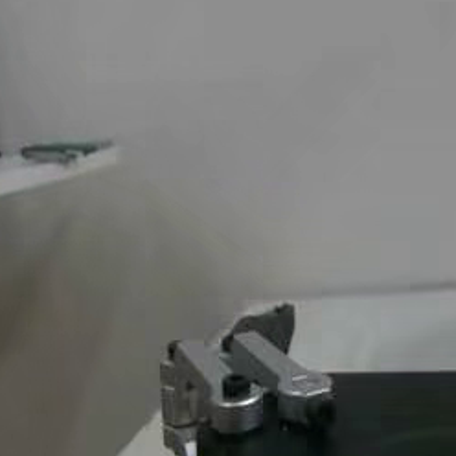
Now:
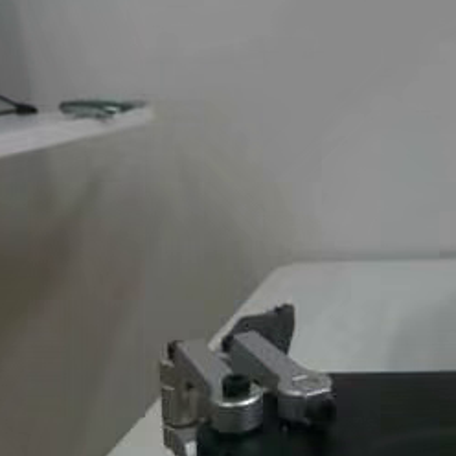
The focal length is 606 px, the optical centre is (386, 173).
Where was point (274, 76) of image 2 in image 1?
[242, 113]
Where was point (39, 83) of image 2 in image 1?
[4, 125]
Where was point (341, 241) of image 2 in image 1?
[313, 276]
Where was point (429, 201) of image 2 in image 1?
[400, 233]
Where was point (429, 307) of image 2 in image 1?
[401, 343]
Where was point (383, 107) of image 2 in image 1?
[352, 141]
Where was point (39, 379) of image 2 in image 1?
[7, 428]
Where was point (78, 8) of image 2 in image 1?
[42, 49]
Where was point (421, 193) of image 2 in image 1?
[393, 226]
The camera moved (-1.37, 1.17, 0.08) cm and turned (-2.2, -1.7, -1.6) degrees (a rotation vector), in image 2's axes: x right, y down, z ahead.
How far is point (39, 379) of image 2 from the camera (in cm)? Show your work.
Match in image 1: (7, 428)
Lens distortion: too large to triangulate
Estimated depth: about 86.0 cm
